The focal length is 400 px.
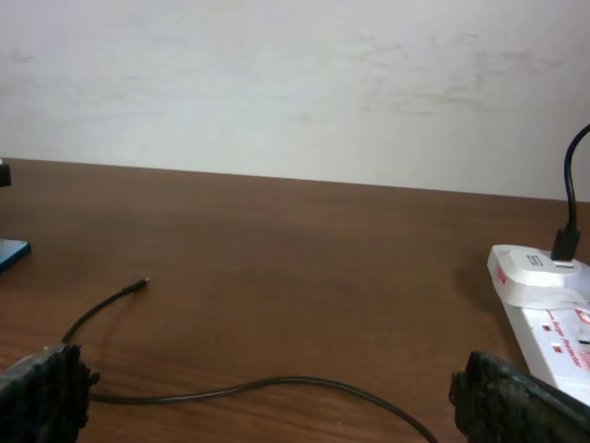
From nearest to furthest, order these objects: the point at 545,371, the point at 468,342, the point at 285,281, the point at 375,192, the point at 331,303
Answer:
the point at 545,371, the point at 468,342, the point at 331,303, the point at 285,281, the point at 375,192

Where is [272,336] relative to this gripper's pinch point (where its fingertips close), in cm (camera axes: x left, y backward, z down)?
(1.5, -24.4, 6.3)

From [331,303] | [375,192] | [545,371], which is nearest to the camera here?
[545,371]

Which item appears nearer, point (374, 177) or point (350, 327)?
point (350, 327)

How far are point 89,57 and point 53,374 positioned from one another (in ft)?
2.081

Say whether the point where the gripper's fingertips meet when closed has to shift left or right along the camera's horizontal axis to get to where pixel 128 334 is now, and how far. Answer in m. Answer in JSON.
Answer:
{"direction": "left", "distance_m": 0.138}

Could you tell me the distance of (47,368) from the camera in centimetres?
7.9

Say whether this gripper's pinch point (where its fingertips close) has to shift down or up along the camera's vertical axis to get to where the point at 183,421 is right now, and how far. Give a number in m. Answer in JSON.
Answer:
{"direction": "down", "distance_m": 0.102}

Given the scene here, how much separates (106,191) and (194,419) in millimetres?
424

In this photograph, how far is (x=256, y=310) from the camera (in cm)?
36.6

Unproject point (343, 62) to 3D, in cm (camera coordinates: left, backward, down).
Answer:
(-6.4, -53.3, -21.2)

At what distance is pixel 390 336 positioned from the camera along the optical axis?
1.129 feet

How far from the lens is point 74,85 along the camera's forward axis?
0.611 metres

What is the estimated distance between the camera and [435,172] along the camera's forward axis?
0.587 m

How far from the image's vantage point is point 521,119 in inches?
20.99

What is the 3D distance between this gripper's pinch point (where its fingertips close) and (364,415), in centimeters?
21.4

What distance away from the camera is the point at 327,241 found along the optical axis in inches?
18.66

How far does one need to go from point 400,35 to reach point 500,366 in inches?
19.98

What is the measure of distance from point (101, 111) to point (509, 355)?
0.635m

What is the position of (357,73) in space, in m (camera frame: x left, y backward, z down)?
(-0.083, -0.537, -0.198)

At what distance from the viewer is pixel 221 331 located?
0.342 metres

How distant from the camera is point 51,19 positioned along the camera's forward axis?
1.855 feet

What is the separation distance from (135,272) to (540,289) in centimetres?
37.4

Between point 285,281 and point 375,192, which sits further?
point 375,192

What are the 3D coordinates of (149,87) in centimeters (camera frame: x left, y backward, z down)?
(22.2, -59.4, -20.3)

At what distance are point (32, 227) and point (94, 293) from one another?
0.613 feet

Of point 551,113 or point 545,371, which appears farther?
point 551,113
